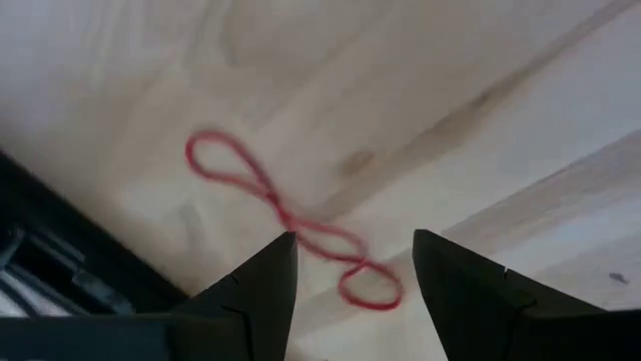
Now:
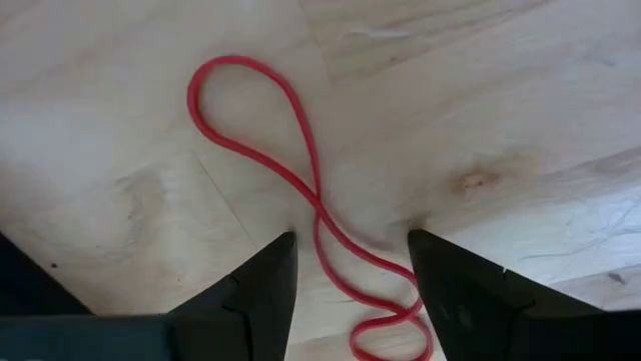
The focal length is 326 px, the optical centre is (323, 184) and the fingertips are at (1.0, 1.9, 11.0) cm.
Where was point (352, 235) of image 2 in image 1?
[307, 216]
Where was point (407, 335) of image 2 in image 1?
[375, 282]
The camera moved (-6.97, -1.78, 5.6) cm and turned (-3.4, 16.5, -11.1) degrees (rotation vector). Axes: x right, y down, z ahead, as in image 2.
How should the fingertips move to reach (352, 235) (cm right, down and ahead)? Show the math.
Same point in image 1: (307, 216)
Lens distortion: small
With the camera's turn undone = (307, 216) rotated by (3.4, -16.5, 11.1) degrees = (205, 185)
Shift in x = 205 - 352 = -147 px
Pixels from centre = 205 - 323 = -118 px
Depth = (focal length · move right - pixels from centre · move ahead) / shift = (326 · (-6.97) - (-118) · 5.6) / (-147) = (-2272.22 - (-660.8)) / (-147) = -1611.42 / (-147) = 11.0 cm
Right of the camera = (x - centre x) · depth / focal length = (352 - 323) · 11.0 / 326 = 1.0 cm
Down from the camera = (y - centre y) · depth / focal length = (235 - 184) · 11.0 / 326 = 1.7 cm
Offset = (right, down, depth) - fingertips = (1.0, 1.7, 11.0) - (1.0, 1.9, 11.0) = (0.0, -0.2, 0.0) cm
Between the fingers? yes
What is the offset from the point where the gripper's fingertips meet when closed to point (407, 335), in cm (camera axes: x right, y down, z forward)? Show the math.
Same point in image 1: (375, 282)
Lens distortion: small
With the camera's turn undone = (375, 282) rotated by (3.4, -16.5, 11.1) degrees = (263, 261)
Shift in x = 263 - 407 = -144 px
Pixels from centre = 263 - 323 = -60 px
Depth = (focal length · move right - pixels from centre · move ahead) / shift = (326 · (-6.97) - (-60) · 5.6) / (-144) = (-2272.22 - (-336)) / (-144) = -1936.22 / (-144) = 13.4 cm
Right of the camera = (x - centre x) · depth / focal length = (407 - 323) · 13.4 / 326 = 3.5 cm
Down from the camera = (y - centre y) · depth / focal length = (335 - 184) · 13.4 / 326 = 6.2 cm
Offset = (right, down, depth) - fingertips = (3.5, 6.2, 13.4) - (1.0, 1.9, 11.0) = (2.5, 4.3, 2.4) cm
Between the fingers? no
